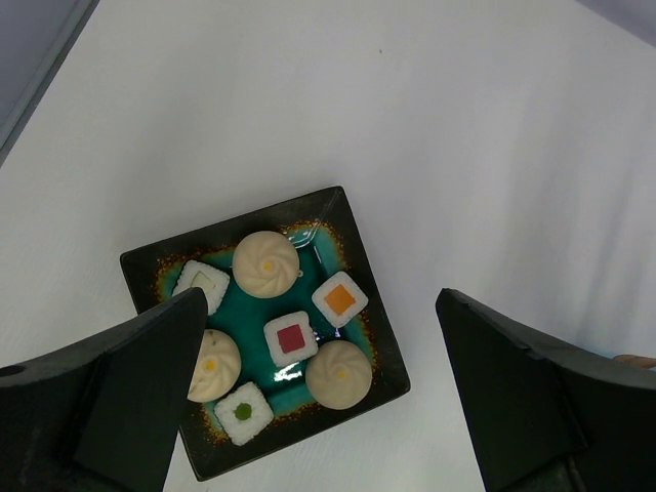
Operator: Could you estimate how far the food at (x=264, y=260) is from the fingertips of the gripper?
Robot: 194 mm
